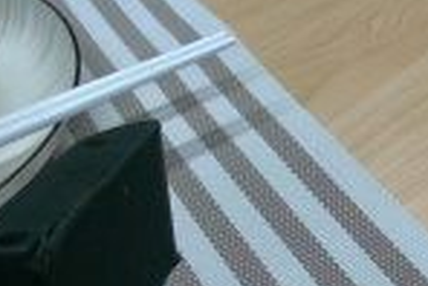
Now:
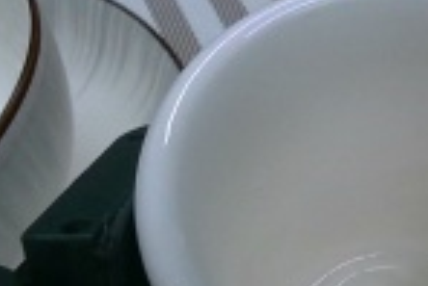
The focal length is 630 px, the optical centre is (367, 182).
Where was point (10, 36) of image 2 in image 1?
out of view
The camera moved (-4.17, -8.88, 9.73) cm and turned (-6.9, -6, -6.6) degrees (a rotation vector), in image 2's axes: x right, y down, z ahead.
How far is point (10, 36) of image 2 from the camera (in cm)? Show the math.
Same point in image 1: out of view, so can't triangulate
Depth by eye ≈ 14.9 cm
